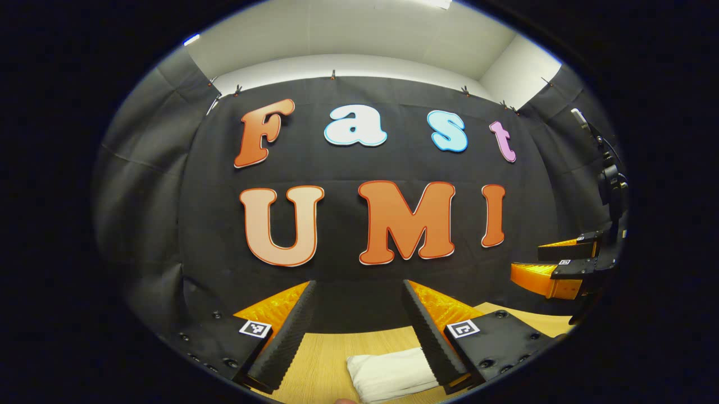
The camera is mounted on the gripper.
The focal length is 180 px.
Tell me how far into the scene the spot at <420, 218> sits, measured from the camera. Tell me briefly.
Roughly 508 mm from the viewpoint.
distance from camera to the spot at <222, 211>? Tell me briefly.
It's roughly 479 mm from the lens.
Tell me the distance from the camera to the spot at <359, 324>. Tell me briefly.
Its depth is about 482 mm.
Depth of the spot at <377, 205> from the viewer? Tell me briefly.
The spot at <377, 205> sits about 500 mm away.
